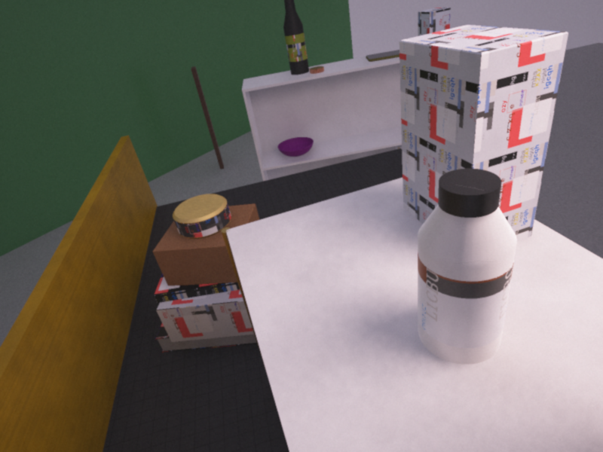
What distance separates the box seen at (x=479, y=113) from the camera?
~25.9 cm

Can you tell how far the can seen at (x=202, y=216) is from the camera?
~58.0 cm

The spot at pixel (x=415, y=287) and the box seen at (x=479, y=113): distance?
~13.3 cm

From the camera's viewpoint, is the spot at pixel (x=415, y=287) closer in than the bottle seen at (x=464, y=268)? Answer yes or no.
no

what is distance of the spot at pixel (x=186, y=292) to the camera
~61.2 cm

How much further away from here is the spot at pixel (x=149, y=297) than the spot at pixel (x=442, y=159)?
~49.3 cm

